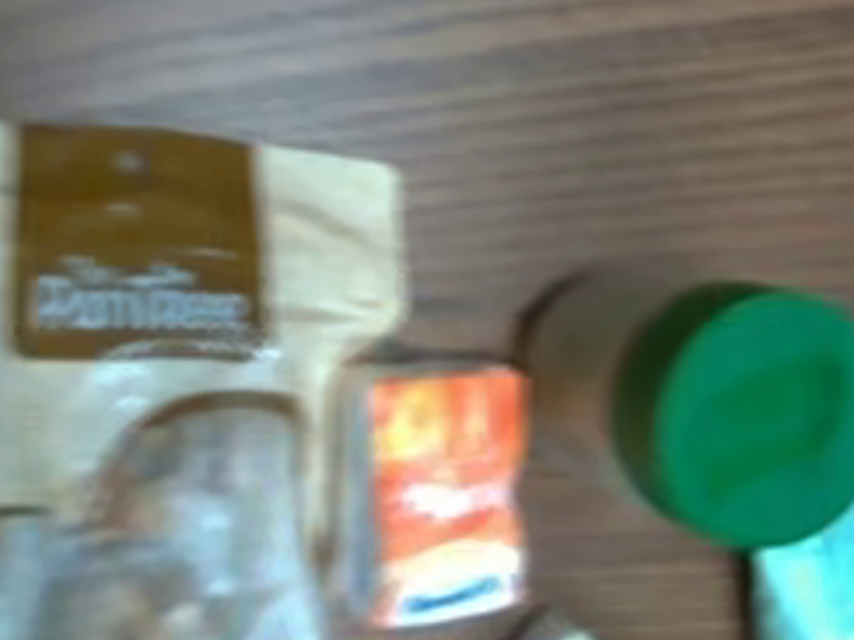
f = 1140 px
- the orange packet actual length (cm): 7
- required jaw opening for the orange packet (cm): 5
